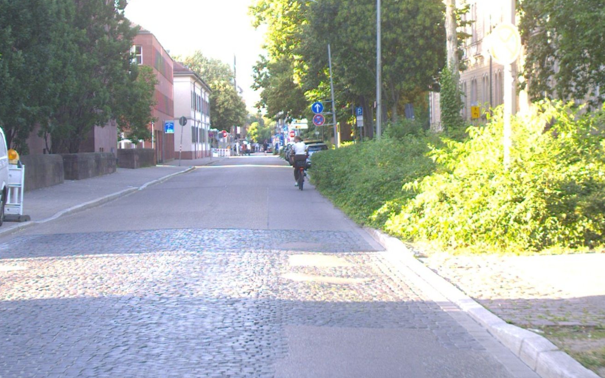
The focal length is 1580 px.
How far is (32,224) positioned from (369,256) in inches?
415

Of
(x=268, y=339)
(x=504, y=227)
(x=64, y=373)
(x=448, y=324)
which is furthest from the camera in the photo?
(x=504, y=227)

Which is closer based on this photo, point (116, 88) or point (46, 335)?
point (46, 335)

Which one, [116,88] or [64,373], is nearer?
[64,373]

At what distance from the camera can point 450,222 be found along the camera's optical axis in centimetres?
2212

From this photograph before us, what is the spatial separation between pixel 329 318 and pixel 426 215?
34.2 ft

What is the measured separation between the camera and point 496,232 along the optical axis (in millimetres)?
21034

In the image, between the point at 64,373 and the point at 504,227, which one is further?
the point at 504,227

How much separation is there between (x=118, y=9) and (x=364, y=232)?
1785 inches

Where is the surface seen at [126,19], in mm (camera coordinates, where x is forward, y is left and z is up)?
(68923, 7662, 7377)

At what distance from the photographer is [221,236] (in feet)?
78.4

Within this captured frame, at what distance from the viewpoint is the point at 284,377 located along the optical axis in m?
9.71

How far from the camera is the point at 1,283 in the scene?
16.8 meters

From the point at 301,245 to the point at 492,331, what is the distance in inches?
407

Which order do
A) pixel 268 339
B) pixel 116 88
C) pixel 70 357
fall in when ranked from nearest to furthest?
pixel 70 357 < pixel 268 339 < pixel 116 88

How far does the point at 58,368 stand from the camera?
10145 millimetres

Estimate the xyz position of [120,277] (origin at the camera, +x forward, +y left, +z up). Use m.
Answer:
(16.84, 1.93, -0.93)

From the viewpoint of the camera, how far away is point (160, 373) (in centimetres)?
992

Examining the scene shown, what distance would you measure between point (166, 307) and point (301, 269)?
4.62 meters

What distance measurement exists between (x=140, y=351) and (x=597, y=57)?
6213 centimetres

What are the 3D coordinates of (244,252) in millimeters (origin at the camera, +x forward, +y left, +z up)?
(20841, 756, -825)

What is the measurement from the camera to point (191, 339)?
455 inches

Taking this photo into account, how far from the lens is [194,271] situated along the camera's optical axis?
17.5 meters
